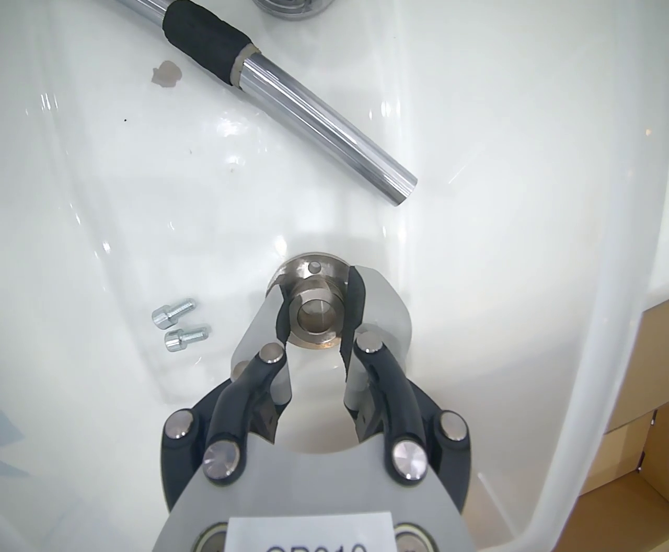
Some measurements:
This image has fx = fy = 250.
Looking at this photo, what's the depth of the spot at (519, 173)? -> 0.128 meters
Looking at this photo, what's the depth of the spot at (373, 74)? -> 0.113 meters
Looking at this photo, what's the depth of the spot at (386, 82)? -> 0.114 meters
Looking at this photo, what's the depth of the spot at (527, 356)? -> 0.159 meters
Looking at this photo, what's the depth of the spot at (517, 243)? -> 0.139 meters
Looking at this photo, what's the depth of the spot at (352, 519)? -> 0.046 meters
